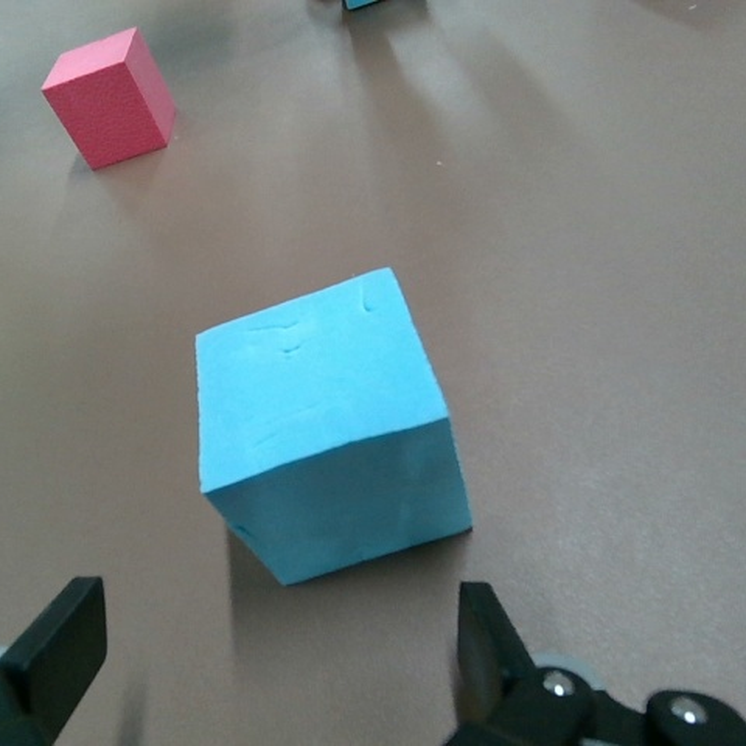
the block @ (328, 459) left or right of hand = right
